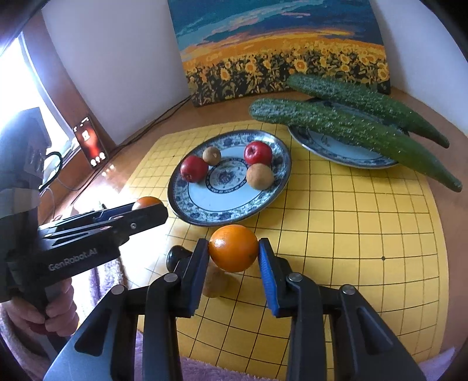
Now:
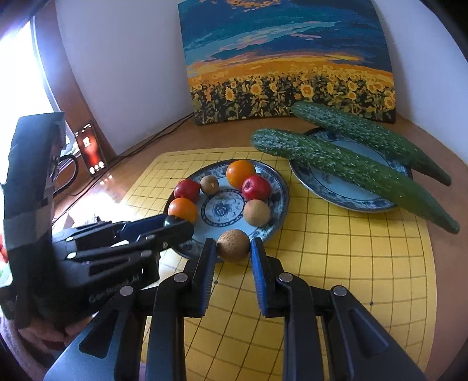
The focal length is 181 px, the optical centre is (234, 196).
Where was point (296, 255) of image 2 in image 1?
[303, 213]
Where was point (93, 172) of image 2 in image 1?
[94, 164]
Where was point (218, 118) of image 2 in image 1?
[215, 98]
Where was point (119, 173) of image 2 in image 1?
[121, 161]
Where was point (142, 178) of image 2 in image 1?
[145, 161]
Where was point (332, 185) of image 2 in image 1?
[332, 147]
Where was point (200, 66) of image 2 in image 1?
[193, 50]
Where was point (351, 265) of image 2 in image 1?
[359, 220]
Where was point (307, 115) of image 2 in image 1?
[302, 86]
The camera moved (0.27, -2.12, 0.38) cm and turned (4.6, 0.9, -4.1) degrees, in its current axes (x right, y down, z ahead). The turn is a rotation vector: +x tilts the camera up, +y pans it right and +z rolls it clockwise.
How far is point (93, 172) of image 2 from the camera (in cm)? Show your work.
In image 1: (94, 164)
Lens distortion: too large to triangulate
Depth ~ 42.5 cm
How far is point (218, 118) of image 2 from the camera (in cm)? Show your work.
In image 1: (215, 98)
Lens distortion: too large to triangulate
Depth ~ 40.3 cm
